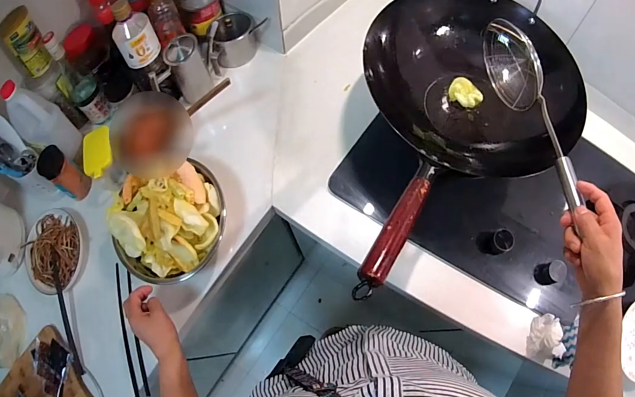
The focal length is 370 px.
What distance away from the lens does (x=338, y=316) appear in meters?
1.317

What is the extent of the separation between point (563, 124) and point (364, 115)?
40.6cm

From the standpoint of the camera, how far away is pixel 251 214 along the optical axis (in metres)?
0.643

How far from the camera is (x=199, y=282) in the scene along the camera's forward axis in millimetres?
604

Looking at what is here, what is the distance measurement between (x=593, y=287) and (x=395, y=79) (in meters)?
0.396

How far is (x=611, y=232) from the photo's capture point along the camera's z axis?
0.969ft

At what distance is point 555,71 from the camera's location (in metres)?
0.480

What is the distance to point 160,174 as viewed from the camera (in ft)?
1.867

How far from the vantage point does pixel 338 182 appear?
0.654m

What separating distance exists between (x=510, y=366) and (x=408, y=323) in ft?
1.470

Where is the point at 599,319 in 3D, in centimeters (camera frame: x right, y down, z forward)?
(28.8, 13.9, 28.9)

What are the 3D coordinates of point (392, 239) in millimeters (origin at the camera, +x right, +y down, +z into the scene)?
(83, 47, 404)

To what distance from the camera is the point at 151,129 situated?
0.638 metres

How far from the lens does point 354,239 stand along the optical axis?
0.614 meters

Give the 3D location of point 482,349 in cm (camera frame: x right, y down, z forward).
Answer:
(56.4, 56.0, 114.3)

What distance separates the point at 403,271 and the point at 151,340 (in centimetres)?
40.4

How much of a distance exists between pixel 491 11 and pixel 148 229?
73.8cm

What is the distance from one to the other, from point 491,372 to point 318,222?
3.486ft
